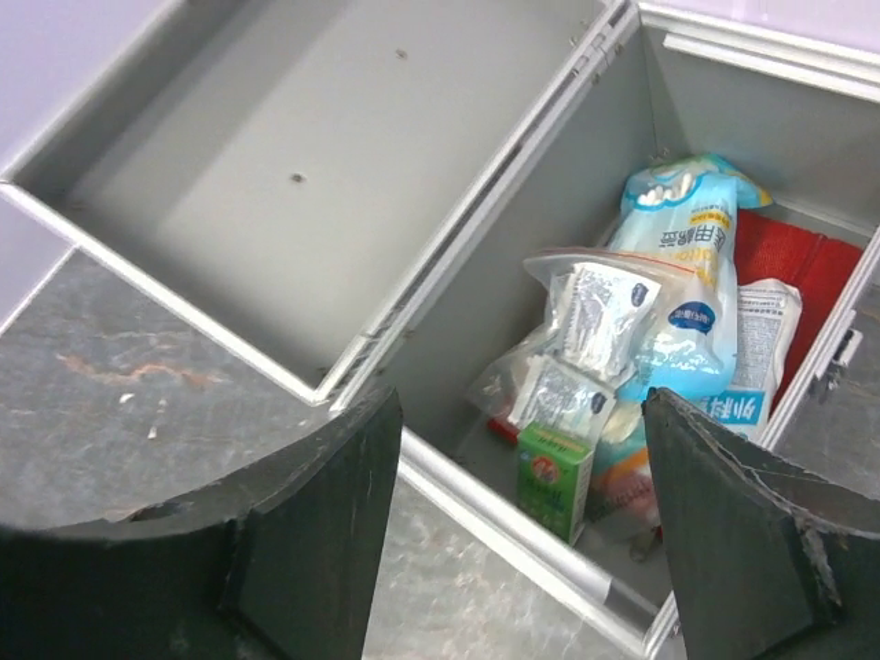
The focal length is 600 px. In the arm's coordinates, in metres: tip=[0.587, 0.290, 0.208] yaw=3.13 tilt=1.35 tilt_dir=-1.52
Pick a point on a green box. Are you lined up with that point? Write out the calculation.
Green box: pixel (553, 454)
Spot straight below the gripper: (613, 511)
Gap right in the picture ~ -0.022 m
Gap up in the picture ~ 0.022 m
Picture right, in the arm's axes = (cos(yaw), sin(yaw)) = (cos(3.13), sin(3.13)) = (-1.000, 0.012)
Picture up, in the arm's axes = (-sin(yaw), cos(yaw)) = (-0.012, -1.000)
Move = gap right * picture right + gap up * picture up = -0.022 * (-1.000, 0.012) + 0.022 * (-0.012, -1.000) = (0.022, -0.022) m
Target = tip + move = (0.587, 0.290) + (0.022, -0.022) = (0.609, 0.268) m
Length of the move = sqrt(0.022**2 + (-0.022)**2) = 0.031 m
Lined up (within 0.02 m)? 0.031 >= 0.02, so no
